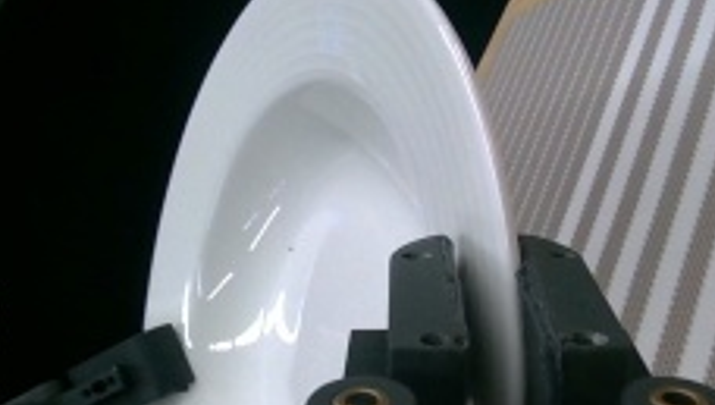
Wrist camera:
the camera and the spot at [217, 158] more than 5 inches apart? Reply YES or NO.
YES
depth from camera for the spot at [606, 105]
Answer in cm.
34.8 centimeters
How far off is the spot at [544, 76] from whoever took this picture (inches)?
16.7 inches
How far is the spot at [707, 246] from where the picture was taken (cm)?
24.0 centimeters
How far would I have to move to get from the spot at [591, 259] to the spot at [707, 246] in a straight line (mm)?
59 millimeters
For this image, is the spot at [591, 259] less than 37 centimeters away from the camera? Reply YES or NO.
YES
